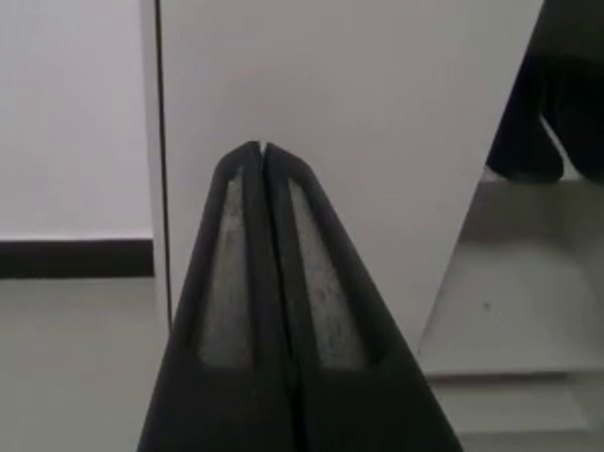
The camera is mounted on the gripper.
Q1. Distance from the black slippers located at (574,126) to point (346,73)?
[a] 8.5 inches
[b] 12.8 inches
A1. b

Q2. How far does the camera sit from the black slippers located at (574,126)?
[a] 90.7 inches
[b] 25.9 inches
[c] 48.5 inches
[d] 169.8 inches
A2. b

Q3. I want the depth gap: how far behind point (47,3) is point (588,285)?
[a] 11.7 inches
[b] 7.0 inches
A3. b

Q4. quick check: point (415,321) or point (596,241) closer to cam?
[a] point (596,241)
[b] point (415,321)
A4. b

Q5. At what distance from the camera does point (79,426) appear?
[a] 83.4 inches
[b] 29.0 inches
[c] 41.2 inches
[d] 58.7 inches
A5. b

